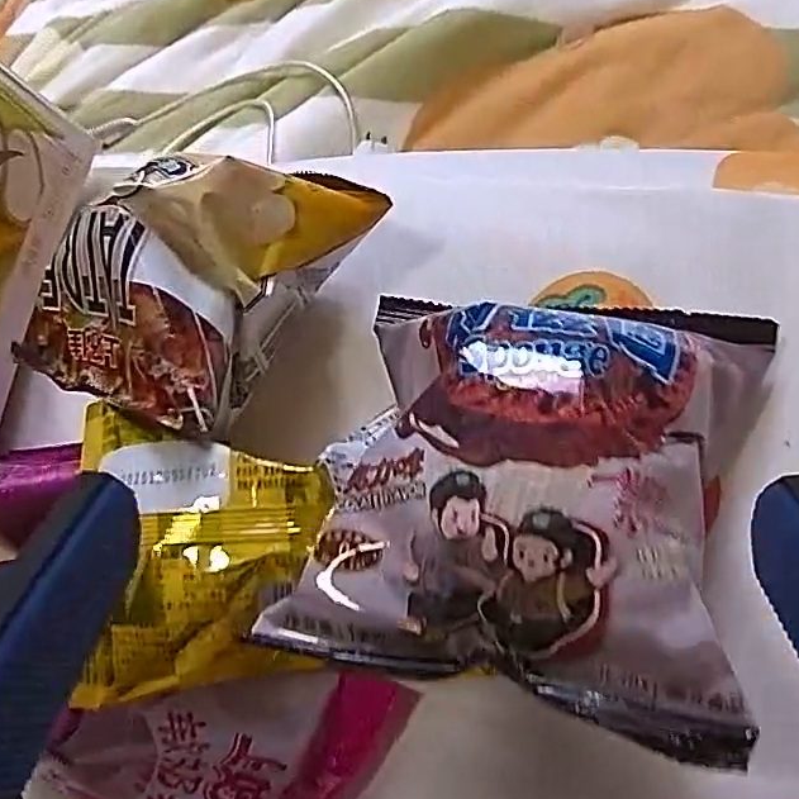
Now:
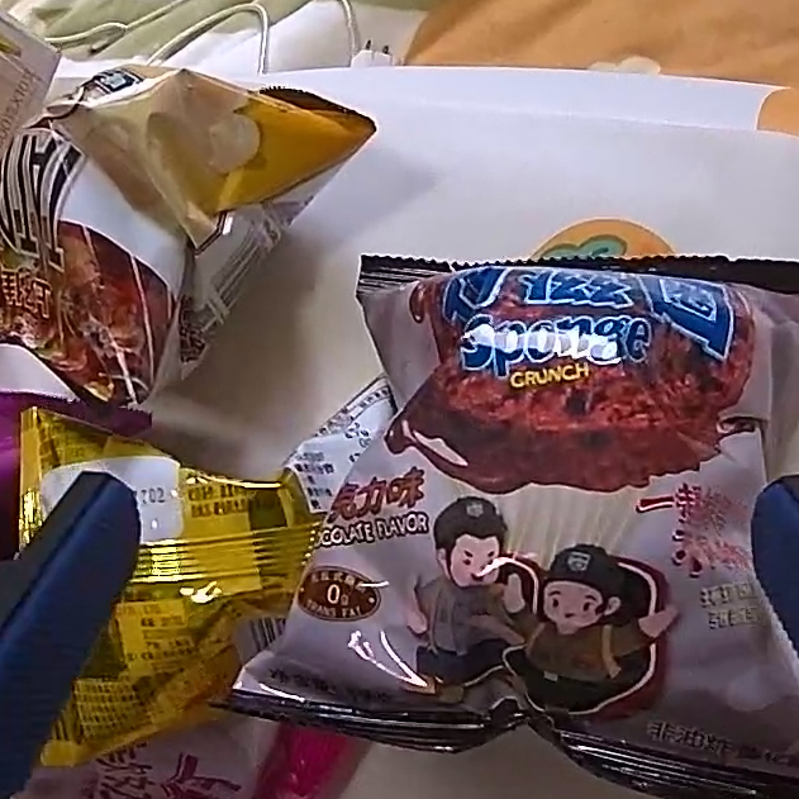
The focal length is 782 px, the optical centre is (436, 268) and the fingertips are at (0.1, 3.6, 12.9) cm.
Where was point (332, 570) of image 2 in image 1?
[344, 531]
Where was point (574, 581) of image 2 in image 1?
[536, 536]
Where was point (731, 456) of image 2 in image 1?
[668, 456]
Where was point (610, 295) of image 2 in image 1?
[579, 327]
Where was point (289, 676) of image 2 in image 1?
[300, 620]
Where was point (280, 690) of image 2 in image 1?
[292, 632]
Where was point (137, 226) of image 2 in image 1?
[194, 287]
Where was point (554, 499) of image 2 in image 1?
[524, 473]
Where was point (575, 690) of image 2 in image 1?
[535, 631]
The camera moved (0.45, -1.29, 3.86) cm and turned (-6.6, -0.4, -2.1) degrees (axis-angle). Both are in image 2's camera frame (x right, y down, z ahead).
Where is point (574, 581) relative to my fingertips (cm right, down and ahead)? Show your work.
In image 1: (536, 536)
Lens distortion: noticeable, but triangulation still works here
Corrected for the turn = (536, 536) rotated by (6.6, 0.4, 2.1) degrees = (530, 442)
Disparity in y = 442 − 581 = -139 px
Pixels from centre = 442 − 268 = 174 px
Depth = (focal length × move down − pixels from centre × move ahead) ÷ disparity = (782 × (-1.29) − 174 × 3.86) ÷ (-139) = (-1008.78 − 671.64) ÷ (-139) = -1680.42 ÷ (-139) = 12.1 cm
Right of the camera ≈ 2.3 cm
Down from the camera ≈ 5.2 cm
Offset = (right, down, depth) − fingertips = (2.3, 5.2, 12.1) − (0.1, 3.6, 12.9) = (2.2, 1.6, -0.8) cm
If I closed now, would that point be between the fingertips? maybe
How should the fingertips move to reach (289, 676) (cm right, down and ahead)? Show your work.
In image 1: (300, 620)
Lens distortion: noticeable, but triangulation still works here
Corrected for the turn = (300, 620) rotated by (6.6, 0.4, 2.1) degrees = (301, 511)
Disparity in y = 511 − 676 = -165 px
Pixels from centre = 511 − 268 = 243 px
Depth = (focal length × move down − pixels from centre × move ahead) ÷ disparity = (782 × (-1.29) − 243 × 3.86) ÷ (-165) = (-1008.78 − 937.98) ÷ (-165) = -1946.76 ÷ (-165) = 11.8 cm
Right of the camera ≈ -2.5 cm
Down from the camera ≈ 6.9 cm
Offset = (right, down, depth) − fingertips = (-2.5, 6.9, 11.8) − (0.1, 3.6, 12.9) = (-2.6, 3.3, -1.1) cm
If I closed now, would that point be between the fingertips? no
